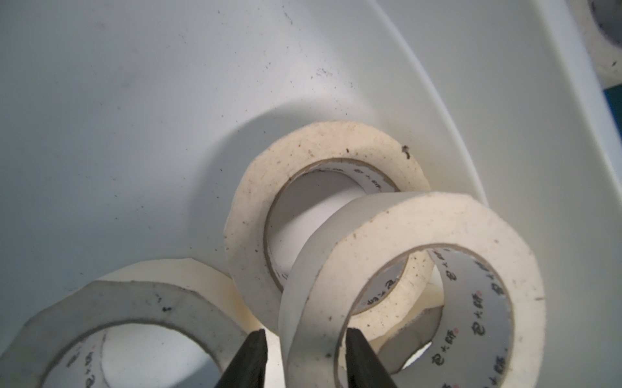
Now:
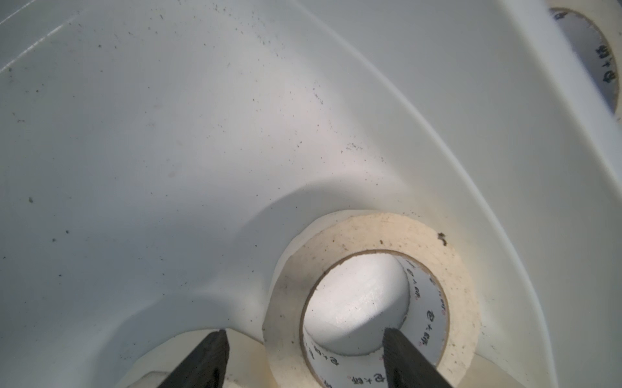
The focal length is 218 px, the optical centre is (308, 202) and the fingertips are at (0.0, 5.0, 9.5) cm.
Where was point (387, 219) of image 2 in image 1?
[353, 128]
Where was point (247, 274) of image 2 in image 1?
[212, 201]
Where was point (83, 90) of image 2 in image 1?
out of view
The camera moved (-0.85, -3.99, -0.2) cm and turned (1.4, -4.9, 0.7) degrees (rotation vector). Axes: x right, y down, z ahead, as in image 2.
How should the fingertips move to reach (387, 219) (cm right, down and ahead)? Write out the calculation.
Match in image 1: (353, 128)
Lens distortion: small
Corrected for the turn = (353, 128) rotated by (-1.4, 4.9, -0.7) degrees = (371, 132)
Disparity in y = 132 - 219 = -87 px
Pixels from centre = 132 - 202 = -70 px
Depth = (focal length * move down - pixels from centre * move ahead) / disparity = (218 * (-3.99) - (-70) * (-0.2)) / (-87) = (-869.82 - 14) / (-87) = -883.82 / (-87) = 10.2 cm
Right of the camera = (x - centre x) * depth / focal length = (387 - 308) * 10.2 / 218 = 3.7 cm
Down from the camera = (y - centre y) * depth / focal length = (219 - 202) * 10.2 / 218 = 0.8 cm
Offset = (right, down, depth) - fingertips = (3.7, 0.8, 10.2) - (0.0, 5.0, 9.5) = (3.7, -4.2, 0.7) cm
Is that point where the fingertips would close? no
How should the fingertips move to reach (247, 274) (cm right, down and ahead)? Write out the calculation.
Match in image 1: (212, 201)
Lens distortion: small
Corrected for the turn = (212, 201) rotated by (-1.4, 4.9, -0.7) degrees = (234, 207)
Disparity in y = 207 - 274 = -67 px
Pixels from centre = 207 - 202 = 5 px
Depth = (focal length * move down - pixels from centre * move ahead) / disparity = (218 * (-3.99) - 5 * (-0.2)) / (-67) = (-869.82 - (-1)) / (-67) = -868.82 / (-67) = 13.0 cm
Right of the camera ≈ -3.6 cm
Down from the camera ≈ 4.0 cm
Offset = (right, down, depth) - fingertips = (-3.6, 4.0, 13.0) - (0.0, 5.0, 9.5) = (-3.6, -1.0, 3.5) cm
Is that point where the fingertips would close? no
